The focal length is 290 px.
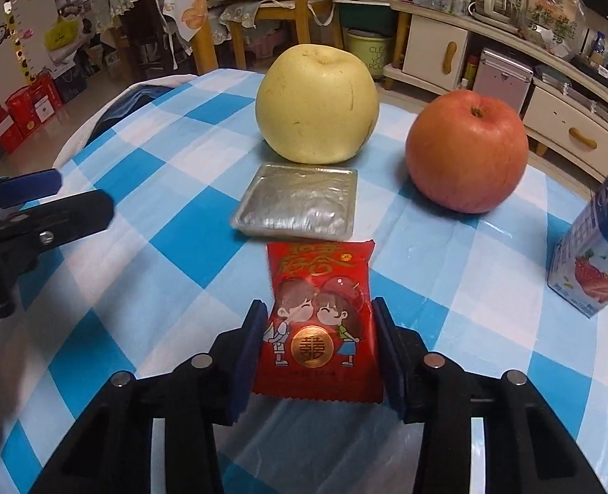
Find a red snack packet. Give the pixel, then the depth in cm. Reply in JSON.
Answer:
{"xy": [318, 322], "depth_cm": 10.6}

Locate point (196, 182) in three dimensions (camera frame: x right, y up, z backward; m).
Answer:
(-0.076, 0.044, -0.187)

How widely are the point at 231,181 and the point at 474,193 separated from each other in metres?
0.15

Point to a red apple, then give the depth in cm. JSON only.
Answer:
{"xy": [467, 150], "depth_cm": 11.9}

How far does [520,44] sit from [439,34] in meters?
0.33

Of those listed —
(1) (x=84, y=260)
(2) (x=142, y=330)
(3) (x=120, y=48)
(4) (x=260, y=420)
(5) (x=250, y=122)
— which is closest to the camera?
(4) (x=260, y=420)

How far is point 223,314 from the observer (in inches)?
5.18

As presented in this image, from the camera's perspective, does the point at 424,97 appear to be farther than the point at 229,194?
Yes

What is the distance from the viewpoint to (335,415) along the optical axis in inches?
4.05

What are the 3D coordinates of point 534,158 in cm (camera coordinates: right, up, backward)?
(93.6, 35.1, -83.7)

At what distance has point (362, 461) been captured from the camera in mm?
90

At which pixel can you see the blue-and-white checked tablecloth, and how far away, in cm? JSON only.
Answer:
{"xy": [439, 257], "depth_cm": 14.1}

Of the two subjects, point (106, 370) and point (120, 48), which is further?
point (120, 48)

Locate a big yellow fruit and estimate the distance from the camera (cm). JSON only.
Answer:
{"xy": [318, 103], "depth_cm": 13.9}

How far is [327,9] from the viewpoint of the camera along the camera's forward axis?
3.216 feet

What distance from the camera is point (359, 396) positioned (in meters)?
0.09

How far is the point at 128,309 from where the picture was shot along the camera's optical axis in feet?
0.44

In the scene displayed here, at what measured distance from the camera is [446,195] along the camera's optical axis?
141mm

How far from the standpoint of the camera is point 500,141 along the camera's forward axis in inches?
4.40

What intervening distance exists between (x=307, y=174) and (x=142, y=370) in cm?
14.3

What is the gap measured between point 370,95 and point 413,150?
1.62 inches

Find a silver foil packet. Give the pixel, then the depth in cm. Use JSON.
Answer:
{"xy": [297, 208], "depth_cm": 14.3}
